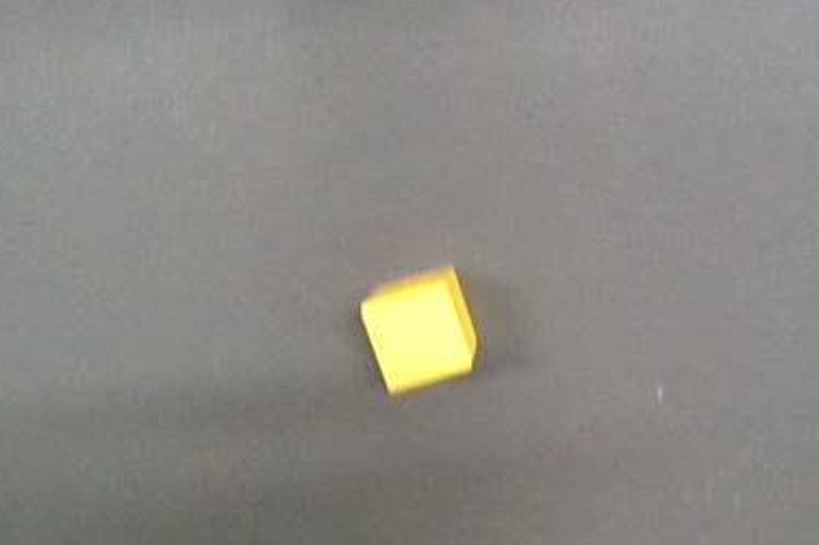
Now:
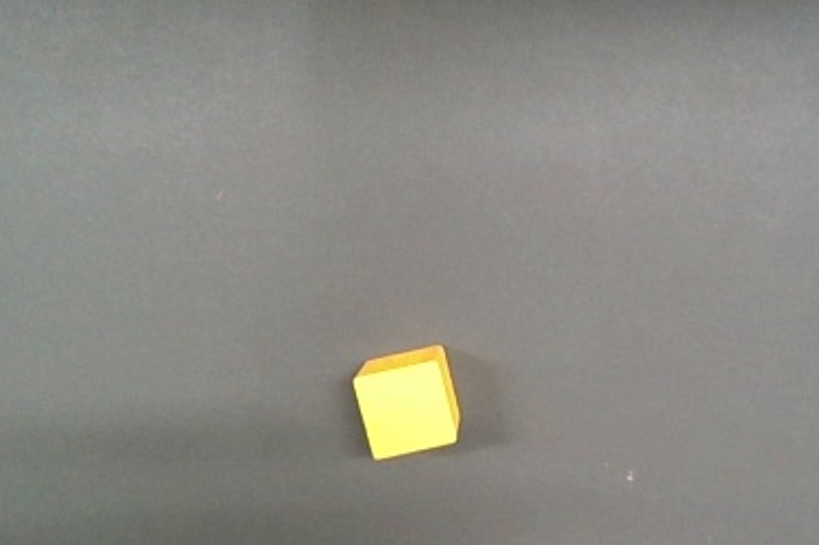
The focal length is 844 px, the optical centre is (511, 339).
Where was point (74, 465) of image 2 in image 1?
[95, 416]
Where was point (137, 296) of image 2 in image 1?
[139, 239]
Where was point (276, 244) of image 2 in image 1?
[273, 174]
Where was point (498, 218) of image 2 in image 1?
[501, 128]
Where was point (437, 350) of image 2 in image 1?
[448, 272]
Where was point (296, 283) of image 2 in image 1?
[297, 214]
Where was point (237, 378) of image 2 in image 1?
[247, 317]
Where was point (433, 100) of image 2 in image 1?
[422, 7]
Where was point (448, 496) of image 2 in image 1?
[471, 424]
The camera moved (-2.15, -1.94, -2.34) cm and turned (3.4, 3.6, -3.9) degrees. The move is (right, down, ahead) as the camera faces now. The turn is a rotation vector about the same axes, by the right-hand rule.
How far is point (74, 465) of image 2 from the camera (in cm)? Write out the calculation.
Same point in image 1: (95, 416)
Lens distortion: small
With the camera's turn undone = (95, 416) rotated by (-3.4, -3.6, 3.9) degrees = (18, 439)
Parallax in x = 18 - 74 = -56 px
Pixels from centre = 18 - 511 = -493 px
Depth = (focal length · move right - pixels from centre · move ahead) / parallax = (844 · (-2.15) - (-493) · (-2.34)) / (-56) = (-1814.6 - 1153.62) / (-56) = -2968.22 / (-56) = 53.0 cm
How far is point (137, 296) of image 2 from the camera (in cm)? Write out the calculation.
Same point in image 1: (139, 239)
Lens distortion: small
With the camera's turn undone = (139, 239) rotated by (-3.4, -3.6, 3.9) degrees = (83, 260)
Parallax in x = 83 - 137 = -54 px
Pixels from centre = 83 - 511 = -428 px
Depth = (focal length · move right - pixels from centre · move ahead) / parallax = (844 · (-2.15) - (-428) · (-2.34)) / (-54) = (-1814.6 - 1001.52) / (-54) = -2816.12 / (-54) = 52.2 cm
